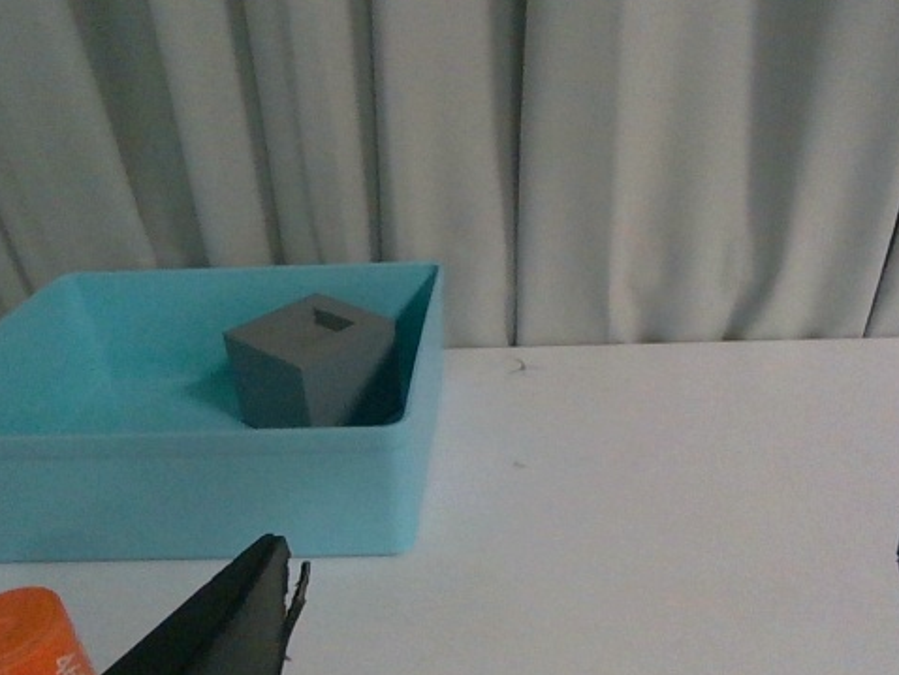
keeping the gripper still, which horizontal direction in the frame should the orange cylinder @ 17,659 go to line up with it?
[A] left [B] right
[B]
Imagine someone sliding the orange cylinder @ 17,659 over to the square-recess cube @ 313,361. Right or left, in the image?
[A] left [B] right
[B]
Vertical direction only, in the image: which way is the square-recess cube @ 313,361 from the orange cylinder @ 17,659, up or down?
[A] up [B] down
[A]
